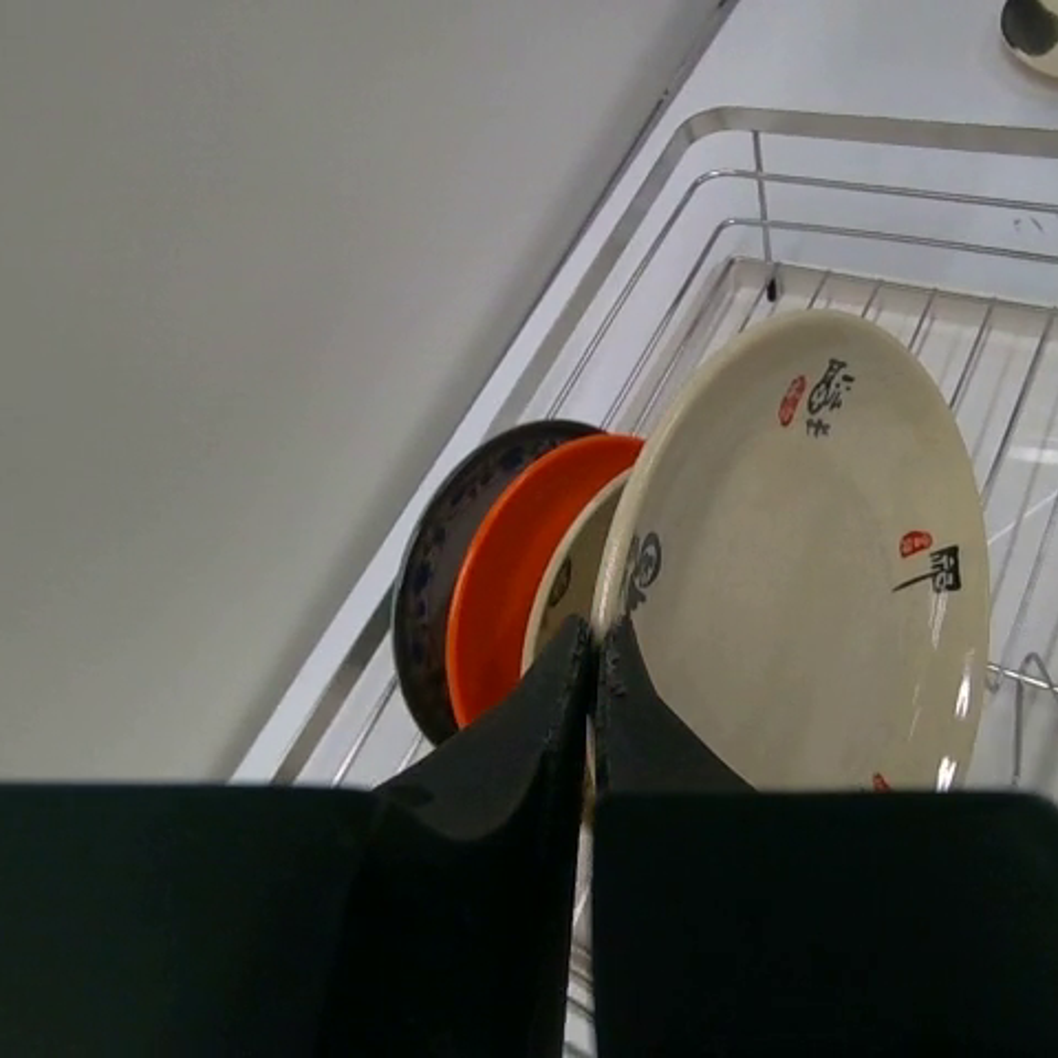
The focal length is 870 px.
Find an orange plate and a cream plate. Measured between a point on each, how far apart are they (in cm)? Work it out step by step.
Orange plate: at (521, 534), depth ≈ 30.8 cm
Cream plate: at (799, 541), depth ≈ 20.2 cm
Offset across the image ≈ 7.8 cm
Depth offset = 30.8 - 20.2 = 10.6 cm
Straight-line distance = sqrt(offset across the image^2 + depth offset^2) = sqrt(7.8^2 + 10.6^2) = 13.2 cm
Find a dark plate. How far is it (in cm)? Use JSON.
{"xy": [477, 483], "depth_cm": 31.8}
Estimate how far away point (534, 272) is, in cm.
61.7
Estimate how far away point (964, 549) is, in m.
0.229
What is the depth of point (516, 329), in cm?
61.0
